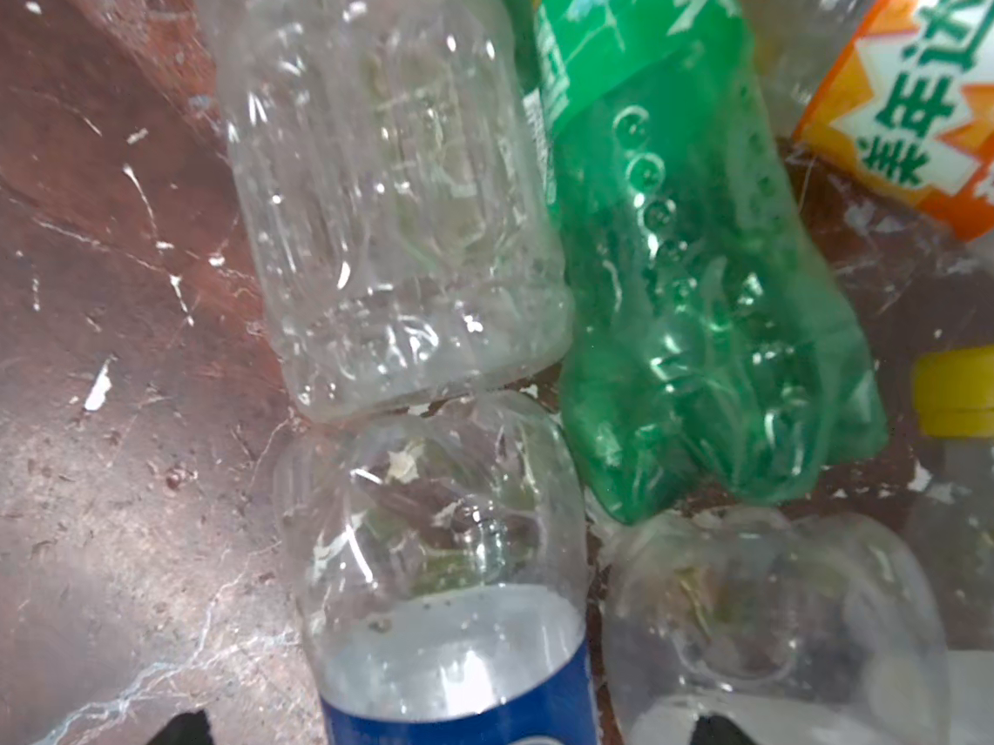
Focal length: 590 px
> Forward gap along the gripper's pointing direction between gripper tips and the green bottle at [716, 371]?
To be level with the green bottle at [716, 371], the gripper must still advance 25 millimeters.
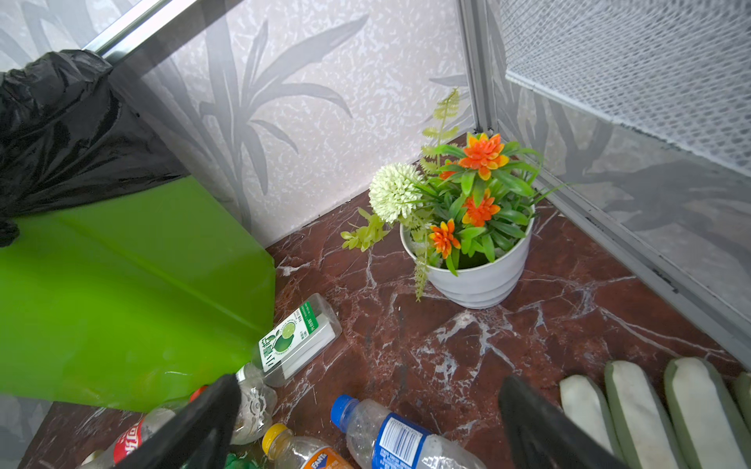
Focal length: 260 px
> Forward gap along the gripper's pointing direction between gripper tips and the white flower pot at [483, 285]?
To be level with the white flower pot at [483, 285], the gripper must still advance 143 millimeters.
